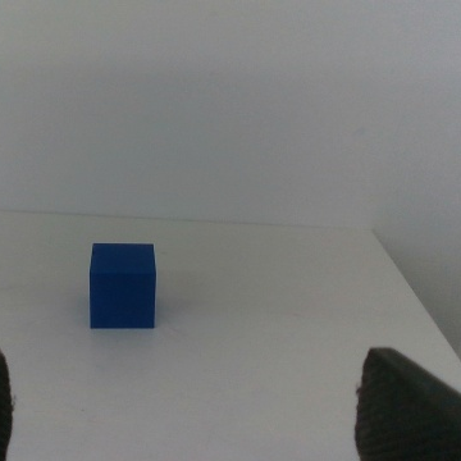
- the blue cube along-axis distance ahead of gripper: 29.9 centimetres
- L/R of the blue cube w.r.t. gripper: left
